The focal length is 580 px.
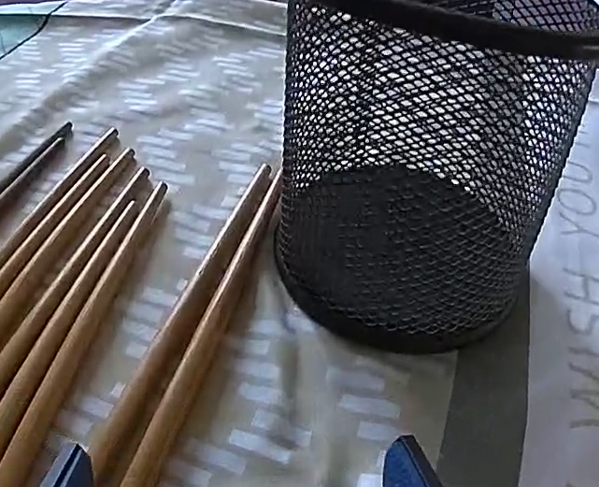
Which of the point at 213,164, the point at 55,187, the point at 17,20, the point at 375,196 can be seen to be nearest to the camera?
the point at 375,196

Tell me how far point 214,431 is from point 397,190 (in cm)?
7.4

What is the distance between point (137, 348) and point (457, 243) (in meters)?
0.092

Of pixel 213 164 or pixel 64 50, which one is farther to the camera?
pixel 64 50

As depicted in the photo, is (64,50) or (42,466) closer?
(42,466)

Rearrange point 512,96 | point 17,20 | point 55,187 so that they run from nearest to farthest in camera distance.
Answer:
point 512,96, point 55,187, point 17,20

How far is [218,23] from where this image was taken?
1.041 feet

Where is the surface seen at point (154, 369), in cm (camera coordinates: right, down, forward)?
(-3.8, 3.3, 14.7)

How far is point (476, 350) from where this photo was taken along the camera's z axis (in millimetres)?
163

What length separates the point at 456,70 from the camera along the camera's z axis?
0.343 ft

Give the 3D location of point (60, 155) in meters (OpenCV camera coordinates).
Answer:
(-0.100, -0.039, 0.226)

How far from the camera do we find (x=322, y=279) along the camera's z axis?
0.527 ft

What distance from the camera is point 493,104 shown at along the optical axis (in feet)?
0.358

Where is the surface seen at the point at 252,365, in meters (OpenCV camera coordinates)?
(-0.013, 0.033, 0.153)

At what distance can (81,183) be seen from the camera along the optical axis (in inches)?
8.07

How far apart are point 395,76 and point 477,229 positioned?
0.044 meters

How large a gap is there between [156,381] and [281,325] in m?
0.040

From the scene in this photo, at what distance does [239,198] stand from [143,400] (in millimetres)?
89

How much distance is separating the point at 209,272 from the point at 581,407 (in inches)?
4.70

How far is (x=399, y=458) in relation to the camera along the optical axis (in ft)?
0.358

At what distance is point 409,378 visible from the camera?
6.08 inches

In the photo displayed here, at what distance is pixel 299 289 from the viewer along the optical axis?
17.0 centimetres

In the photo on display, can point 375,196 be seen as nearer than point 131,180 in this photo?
Yes
